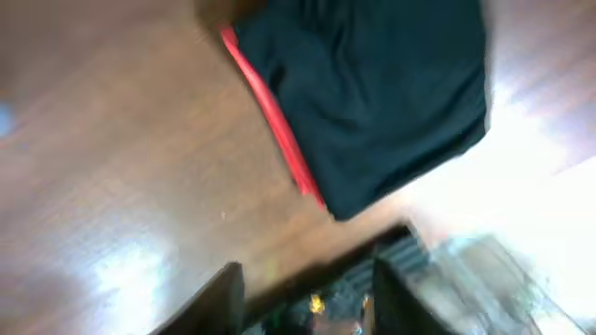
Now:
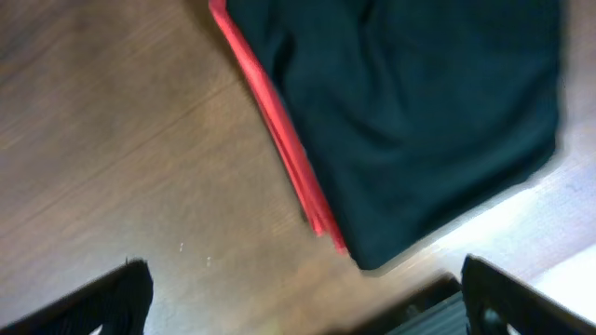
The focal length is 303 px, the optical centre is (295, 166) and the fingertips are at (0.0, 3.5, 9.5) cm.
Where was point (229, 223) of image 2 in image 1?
[237, 187]
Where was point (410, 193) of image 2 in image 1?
[370, 165]
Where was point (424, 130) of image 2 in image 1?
[382, 120]
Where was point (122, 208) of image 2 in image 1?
[157, 178]
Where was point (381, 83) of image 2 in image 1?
[349, 90]
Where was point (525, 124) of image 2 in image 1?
[460, 112]
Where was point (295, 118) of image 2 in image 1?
[286, 116]
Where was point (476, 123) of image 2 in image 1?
[422, 113]
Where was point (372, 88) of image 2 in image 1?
[342, 94]
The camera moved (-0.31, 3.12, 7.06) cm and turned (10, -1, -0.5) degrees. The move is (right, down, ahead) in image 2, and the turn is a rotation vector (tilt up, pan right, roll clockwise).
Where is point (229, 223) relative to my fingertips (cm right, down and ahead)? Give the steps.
In image 1: (237, 187)
Lens distortion: small
Corrected for the turn = (237, 187) rotated by (-10, 1, 0.5) degrees = (241, 241)
Disparity in y = 241 - 223 = 18 px
Pixels from centre = 241 - 166 = 75 px
Depth = (focal length · move down - pixels from centre · move ahead) / disparity = (303 · 3.12 - 75 · 7.06) / 18 = (945.36 - 529.5) / 18 = 415.86 / 18 = 23.1 cm
Right of the camera = (x - centre x) · depth / focal length = (229 - 295) · 23.1 / 303 = -5.0 cm
Down from the camera = (y - centre y) · depth / focal length = (223 - 166) · 23.1 / 303 = 4.3 cm
From the fingertips = (right, down, depth) - fingertips = (-5.0, 4.3, 23.1) - (0.0, 3.5, 9.5) = (-5.0, 0.8, 13.6) cm
Is that point where the fingertips would close? no
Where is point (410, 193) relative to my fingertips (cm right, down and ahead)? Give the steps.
In image 1: (370, 165)
Lens distortion: small
Corrected for the turn = (370, 165) rotated by (-10, 1, 0.5) degrees = (377, 219)
Disparity in x = 377 - 410 = -33 px
Pixels from centre = 377 - 295 = 82 px
Depth = (focal length · move right - pixels from centre · move ahead) / disparity = (303 · (-0.31) - 82 · 7.06) / (-33) = (-93.93 - 578.92) / (-33) = -672.85 / (-33) = 20.4 cm
Right of the camera = (x - centre x) · depth / focal length = (410 - 295) · 20.4 / 303 = 7.7 cm
Down from the camera = (y - centre y) · depth / focal length = (193 - 166) · 20.4 / 303 = 1.8 cm
From the fingertips = (right, down, depth) - fingertips = (7.7, 1.8, 20.4) - (0.0, 3.5, 9.5) = (7.7, -1.7, 10.9) cm
Is that point where the fingertips would close? no
